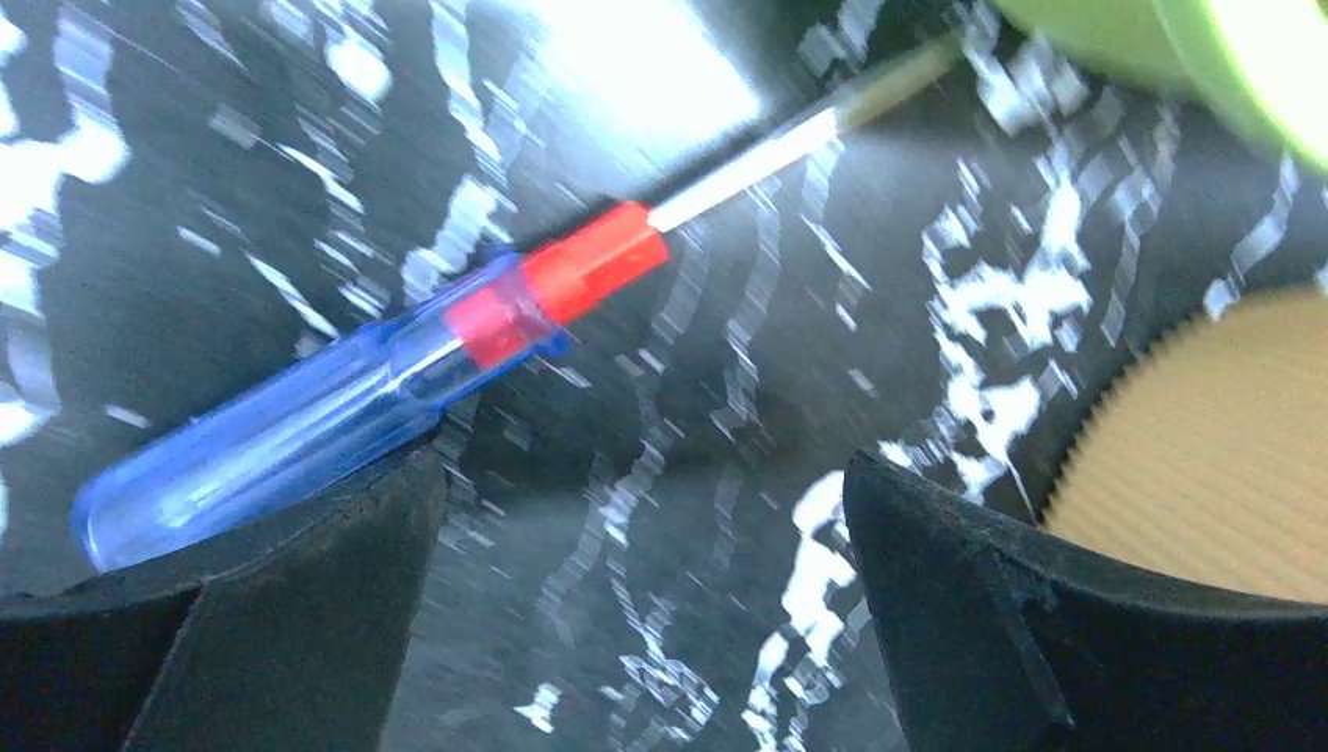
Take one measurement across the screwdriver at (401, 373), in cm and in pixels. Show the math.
Actual size ≈ 19.6 cm
Endpoints: (86, 550), (951, 67)
Apparent size = √((951 − 86)² + (550 − 67)²) = 991 px
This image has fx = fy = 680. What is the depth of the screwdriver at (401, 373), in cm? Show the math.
Distance = focal length × actual size / apparent size = 680 × 19.6 / 991 = 13.4 cm
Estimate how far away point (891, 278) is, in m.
0.160
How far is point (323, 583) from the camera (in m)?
0.097
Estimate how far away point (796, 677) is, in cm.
20.8
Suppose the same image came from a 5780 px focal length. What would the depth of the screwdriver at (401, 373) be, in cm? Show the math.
Distance = focal length × actual size / apparent size = 5780 × 19.6 / 991 = 114.3 cm
